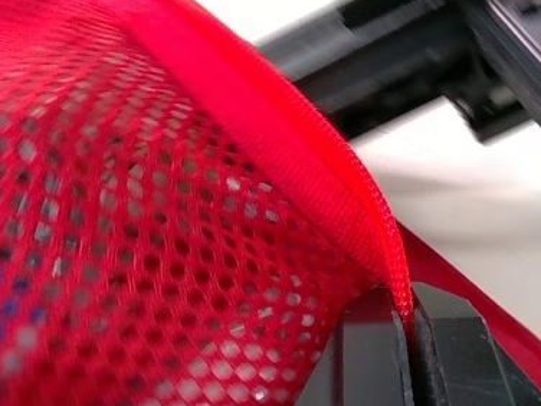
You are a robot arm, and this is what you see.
the point at x=213, y=249 depth from viewpoint: 0.103 m.
range to the point at x=71, y=252: 0.096 m.
the point at x=350, y=81 depth estimate: 0.116 m.
camera range to the point at x=462, y=344: 0.066 m.
est. distance the point at x=71, y=252 to the point at x=253, y=316: 0.032 m.
the point at x=125, y=298/the point at x=369, y=367 closer to camera: The point at x=369, y=367.
est. distance the point at x=125, y=298 to the point at x=350, y=81: 0.061 m.
